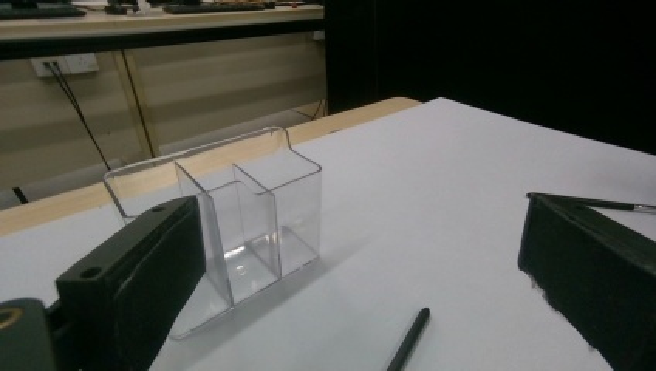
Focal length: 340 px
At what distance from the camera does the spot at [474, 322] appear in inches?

about 9.2 inches

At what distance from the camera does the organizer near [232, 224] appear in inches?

about 8.1 inches

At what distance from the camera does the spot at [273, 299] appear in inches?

about 9.8 inches

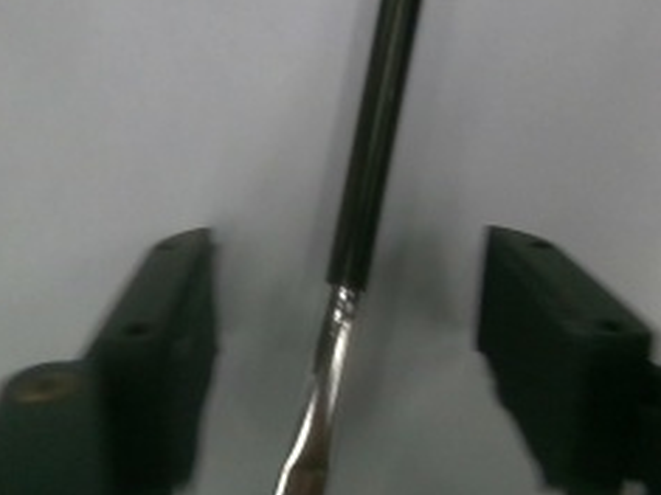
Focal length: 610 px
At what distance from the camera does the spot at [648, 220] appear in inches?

about 4.6 inches

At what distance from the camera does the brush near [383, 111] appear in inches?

about 4.3 inches

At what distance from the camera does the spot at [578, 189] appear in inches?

about 4.6 inches

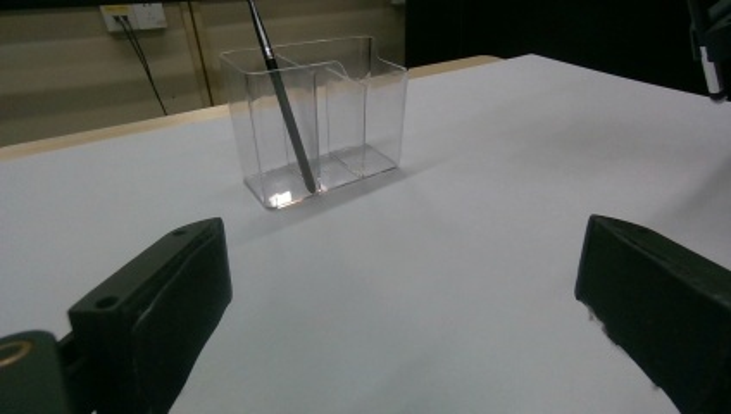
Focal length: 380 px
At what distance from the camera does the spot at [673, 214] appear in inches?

about 11.3 inches

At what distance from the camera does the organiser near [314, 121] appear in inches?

about 10.2 inches

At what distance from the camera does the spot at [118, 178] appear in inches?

about 12.2 inches

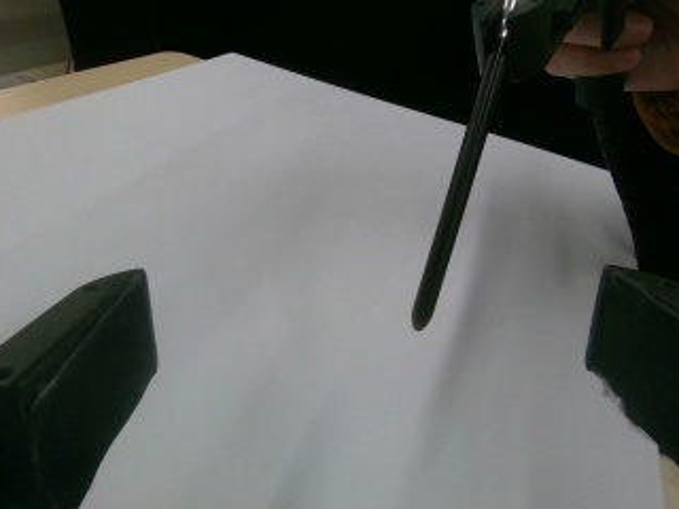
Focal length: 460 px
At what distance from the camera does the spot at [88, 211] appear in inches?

about 11.5 inches

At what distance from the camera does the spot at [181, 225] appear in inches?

about 11.7 inches

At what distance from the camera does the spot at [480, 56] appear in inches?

about 6.4 inches

